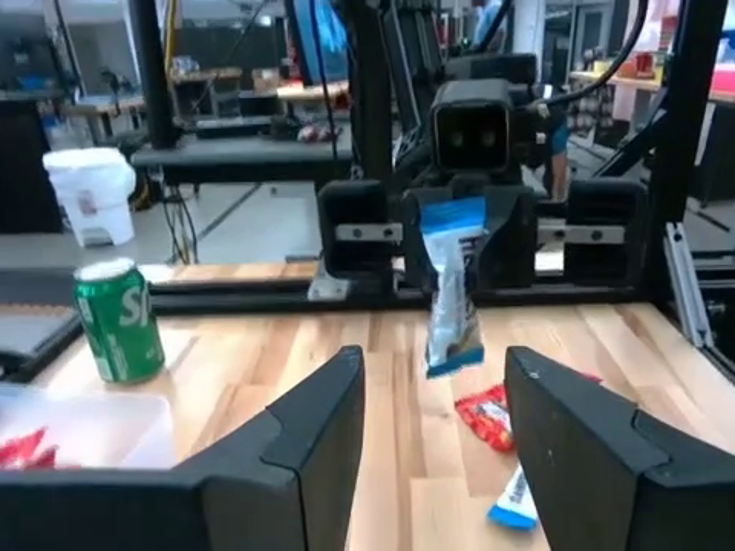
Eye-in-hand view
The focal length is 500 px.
1. Camera-to-surface at (329,257) range?
A. 15.5 cm
B. 32.4 cm
C. 3.5 cm
D. 7.4 cm
B
2. Checking: how far is the surface at (643,75) from my camera right now?
A. 136.3 cm
B. 256.4 cm
B
3. what is distance of the surface at (153,25) to the camera
A. 21.0 cm
B. 91.9 cm
C. 191.9 cm
D. 44.0 cm
B
